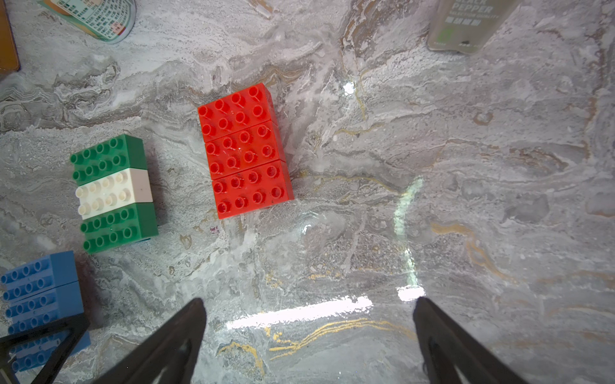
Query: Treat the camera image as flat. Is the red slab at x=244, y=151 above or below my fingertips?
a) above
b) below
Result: a
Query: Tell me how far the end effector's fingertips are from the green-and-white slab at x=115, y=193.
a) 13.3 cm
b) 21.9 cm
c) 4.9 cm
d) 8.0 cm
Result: b
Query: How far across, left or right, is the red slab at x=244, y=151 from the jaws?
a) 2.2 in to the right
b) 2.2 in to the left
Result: b
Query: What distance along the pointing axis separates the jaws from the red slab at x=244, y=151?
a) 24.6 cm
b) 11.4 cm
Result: b
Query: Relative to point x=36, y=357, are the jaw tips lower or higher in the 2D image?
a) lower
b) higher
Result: b
